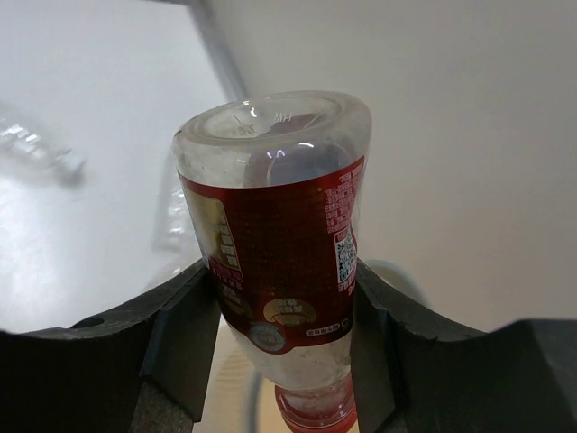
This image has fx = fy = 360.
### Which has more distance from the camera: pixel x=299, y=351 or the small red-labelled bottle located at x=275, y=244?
pixel x=299, y=351

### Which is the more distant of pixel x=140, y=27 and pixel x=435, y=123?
pixel x=140, y=27

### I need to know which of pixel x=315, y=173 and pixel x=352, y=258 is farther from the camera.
pixel x=352, y=258

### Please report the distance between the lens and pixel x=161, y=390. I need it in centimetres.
approx. 8.0 centimeters

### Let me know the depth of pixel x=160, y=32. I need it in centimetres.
approx. 69.0 centimeters

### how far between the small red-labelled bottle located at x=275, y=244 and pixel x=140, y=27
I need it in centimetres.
approx. 73.7 centimeters

